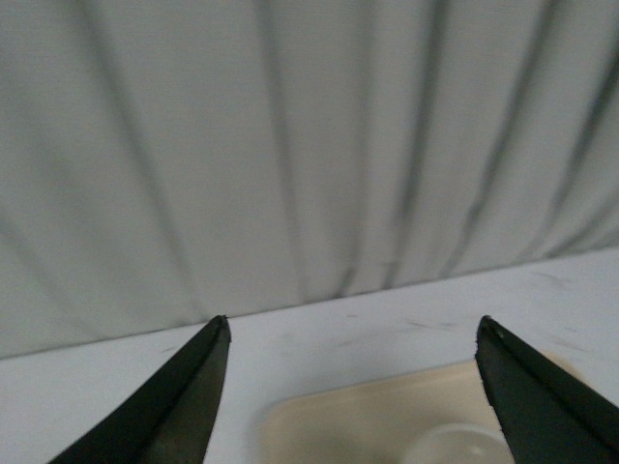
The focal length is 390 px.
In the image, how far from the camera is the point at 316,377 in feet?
1.266

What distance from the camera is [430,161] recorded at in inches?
13.09

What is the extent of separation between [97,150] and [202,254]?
0.125 metres

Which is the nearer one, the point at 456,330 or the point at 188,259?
the point at 188,259

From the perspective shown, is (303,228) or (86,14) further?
(303,228)

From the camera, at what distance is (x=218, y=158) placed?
289 mm

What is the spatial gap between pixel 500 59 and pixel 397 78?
0.077m

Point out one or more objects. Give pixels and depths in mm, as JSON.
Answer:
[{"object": "plate", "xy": [368, 420], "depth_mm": 345}]

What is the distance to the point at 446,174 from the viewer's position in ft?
1.125

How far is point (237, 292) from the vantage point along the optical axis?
408mm

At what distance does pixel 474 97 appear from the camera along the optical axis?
0.967ft

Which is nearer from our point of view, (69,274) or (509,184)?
(69,274)

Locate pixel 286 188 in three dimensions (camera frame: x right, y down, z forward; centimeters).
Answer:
(-1.9, -4.1, 33.0)

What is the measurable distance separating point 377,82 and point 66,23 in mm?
197

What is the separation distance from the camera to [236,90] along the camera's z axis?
0.850 ft

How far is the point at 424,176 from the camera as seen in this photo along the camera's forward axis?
0.345 m

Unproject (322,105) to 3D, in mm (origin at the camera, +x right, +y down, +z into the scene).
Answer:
(10, -101, 296)

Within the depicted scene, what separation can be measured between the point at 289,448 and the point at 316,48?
320 mm
